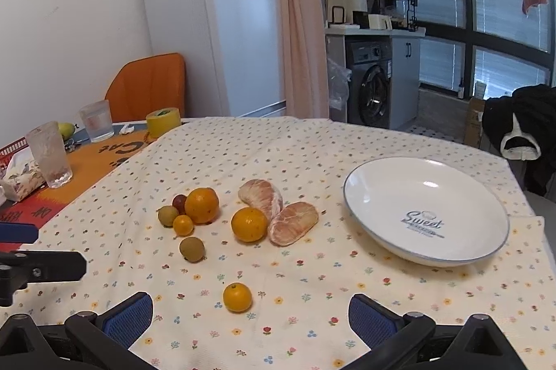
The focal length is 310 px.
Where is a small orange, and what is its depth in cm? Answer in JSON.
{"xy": [236, 296], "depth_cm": 25.6}
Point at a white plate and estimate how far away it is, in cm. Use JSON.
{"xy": [424, 209], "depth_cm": 34.0}
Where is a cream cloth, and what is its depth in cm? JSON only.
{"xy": [296, 331], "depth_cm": 24.0}
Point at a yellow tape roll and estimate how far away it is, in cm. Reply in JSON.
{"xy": [161, 121], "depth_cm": 64.7}
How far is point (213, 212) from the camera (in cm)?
36.5
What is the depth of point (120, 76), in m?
1.24
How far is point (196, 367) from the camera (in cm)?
22.1
